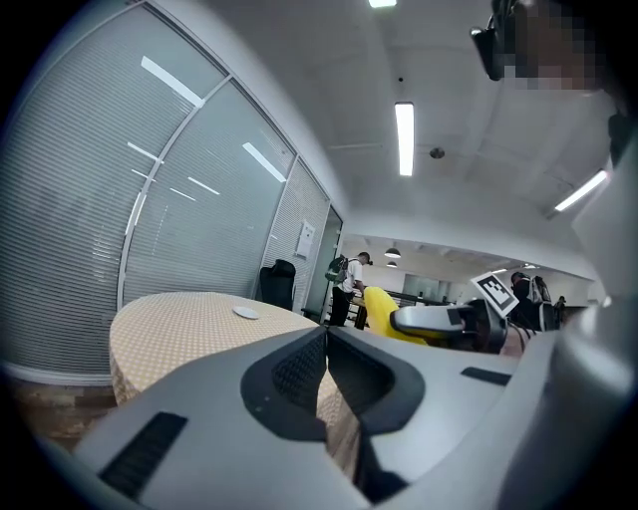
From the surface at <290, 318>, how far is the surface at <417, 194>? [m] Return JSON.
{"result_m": 3.538}

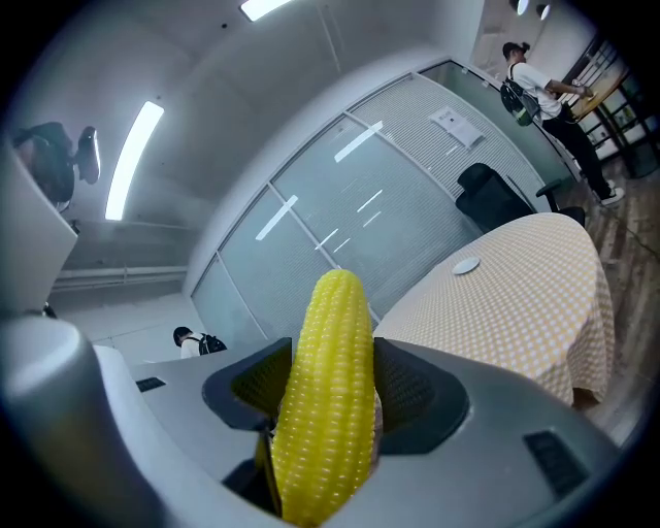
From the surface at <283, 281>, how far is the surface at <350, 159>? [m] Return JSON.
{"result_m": 1.290}

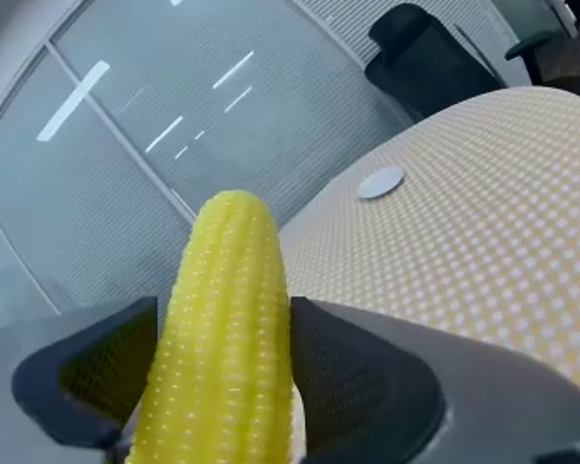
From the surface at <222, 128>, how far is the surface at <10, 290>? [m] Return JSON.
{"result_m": 1.807}

